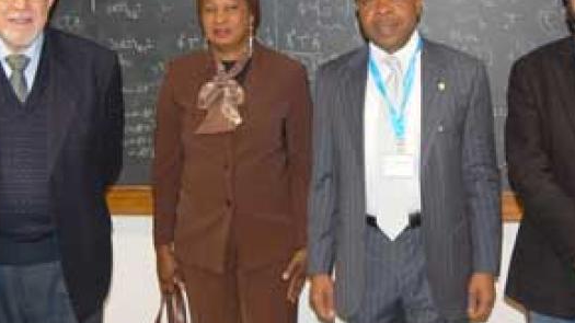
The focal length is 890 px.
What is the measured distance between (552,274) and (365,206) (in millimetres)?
588

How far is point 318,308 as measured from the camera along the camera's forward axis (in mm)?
2834

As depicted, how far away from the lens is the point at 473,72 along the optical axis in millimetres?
2696

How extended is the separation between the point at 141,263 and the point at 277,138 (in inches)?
51.7

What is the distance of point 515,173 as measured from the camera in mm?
2618

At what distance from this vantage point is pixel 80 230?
275cm

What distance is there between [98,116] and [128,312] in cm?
149

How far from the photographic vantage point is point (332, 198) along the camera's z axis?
281 centimetres

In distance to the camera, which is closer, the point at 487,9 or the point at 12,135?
the point at 12,135

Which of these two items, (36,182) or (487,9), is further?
(487,9)

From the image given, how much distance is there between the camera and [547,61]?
2601 millimetres

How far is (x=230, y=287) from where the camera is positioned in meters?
3.06

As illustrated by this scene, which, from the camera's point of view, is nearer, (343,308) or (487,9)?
(343,308)

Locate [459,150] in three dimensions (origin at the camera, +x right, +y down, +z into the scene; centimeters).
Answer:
(53, -3, 269)

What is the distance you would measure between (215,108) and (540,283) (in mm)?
1186

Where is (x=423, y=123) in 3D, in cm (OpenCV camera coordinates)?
(41, -12, 267)

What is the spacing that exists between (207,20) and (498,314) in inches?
70.4

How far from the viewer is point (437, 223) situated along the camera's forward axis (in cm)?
266

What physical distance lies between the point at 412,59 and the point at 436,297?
735mm

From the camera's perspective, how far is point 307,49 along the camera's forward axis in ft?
12.0

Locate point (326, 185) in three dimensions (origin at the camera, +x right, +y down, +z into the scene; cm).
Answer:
(12, 8, 280)
